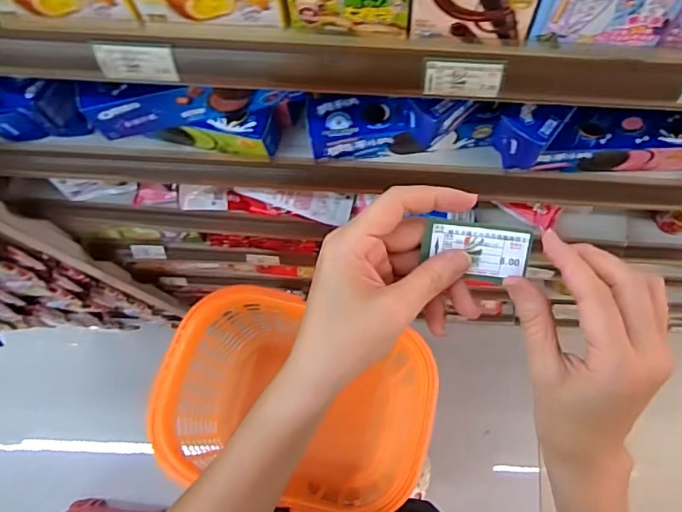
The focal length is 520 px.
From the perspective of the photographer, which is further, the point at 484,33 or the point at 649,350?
the point at 484,33

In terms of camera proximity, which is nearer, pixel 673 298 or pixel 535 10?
pixel 535 10

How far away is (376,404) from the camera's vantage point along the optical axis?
98.9 cm

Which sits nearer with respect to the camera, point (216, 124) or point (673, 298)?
point (216, 124)

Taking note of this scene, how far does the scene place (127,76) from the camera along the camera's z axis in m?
0.44

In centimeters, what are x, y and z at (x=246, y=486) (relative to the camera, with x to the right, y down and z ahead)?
(-5.8, 14.4, 32.5)

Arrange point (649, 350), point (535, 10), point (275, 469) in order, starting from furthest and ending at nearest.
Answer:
1. point (535, 10)
2. point (275, 469)
3. point (649, 350)

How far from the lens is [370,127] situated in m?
0.54

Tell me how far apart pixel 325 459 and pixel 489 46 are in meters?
0.79

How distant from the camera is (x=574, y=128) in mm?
525

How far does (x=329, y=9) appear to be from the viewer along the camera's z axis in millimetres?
382

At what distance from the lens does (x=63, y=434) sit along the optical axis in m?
1.77

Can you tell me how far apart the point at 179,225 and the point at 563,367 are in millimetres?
721

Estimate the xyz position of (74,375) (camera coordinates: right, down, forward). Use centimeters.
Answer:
(-86.1, 39.2, 176.2)

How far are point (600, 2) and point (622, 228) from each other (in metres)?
0.44

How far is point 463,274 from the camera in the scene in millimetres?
312

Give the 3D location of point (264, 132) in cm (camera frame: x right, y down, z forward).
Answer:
(-7.8, -12.8, 55.4)

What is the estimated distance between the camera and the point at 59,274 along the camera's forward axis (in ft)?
2.78

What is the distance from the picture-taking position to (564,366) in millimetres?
290

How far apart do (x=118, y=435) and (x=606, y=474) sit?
77.66 inches

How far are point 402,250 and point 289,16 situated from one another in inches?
8.01

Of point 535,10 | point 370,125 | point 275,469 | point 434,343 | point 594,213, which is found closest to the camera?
point 275,469

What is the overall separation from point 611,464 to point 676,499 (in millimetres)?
1599
